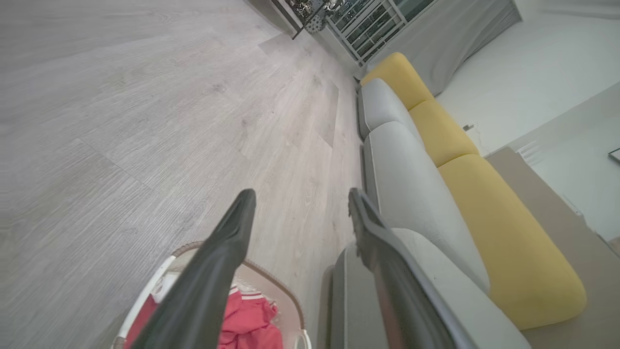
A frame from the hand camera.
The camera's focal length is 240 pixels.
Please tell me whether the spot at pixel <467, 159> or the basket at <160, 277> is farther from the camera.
The spot at pixel <467, 159> lies farther out.

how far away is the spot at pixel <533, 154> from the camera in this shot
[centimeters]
209.9 centimeters.

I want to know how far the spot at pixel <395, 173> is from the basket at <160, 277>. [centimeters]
Around 121.9 centimeters, point to point.

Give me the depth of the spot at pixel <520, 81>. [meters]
Looks like 2.501 meters.

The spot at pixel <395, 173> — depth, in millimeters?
It's roughly 1321 millimeters from the lens.

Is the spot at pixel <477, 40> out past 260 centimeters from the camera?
yes

